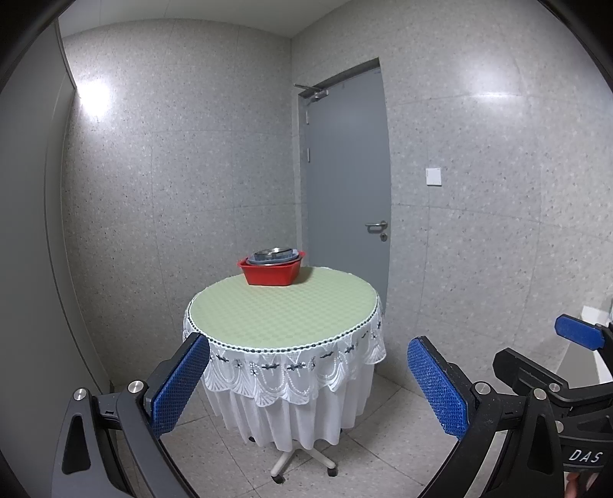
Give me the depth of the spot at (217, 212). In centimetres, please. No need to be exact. 161 centimetres
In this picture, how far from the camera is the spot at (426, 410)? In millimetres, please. 1174 millimetres
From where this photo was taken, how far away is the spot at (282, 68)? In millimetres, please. 1635 millimetres
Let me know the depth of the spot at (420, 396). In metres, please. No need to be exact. 1.31 metres
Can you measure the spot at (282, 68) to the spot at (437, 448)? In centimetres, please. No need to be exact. 302 centimetres
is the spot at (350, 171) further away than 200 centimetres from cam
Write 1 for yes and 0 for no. 0
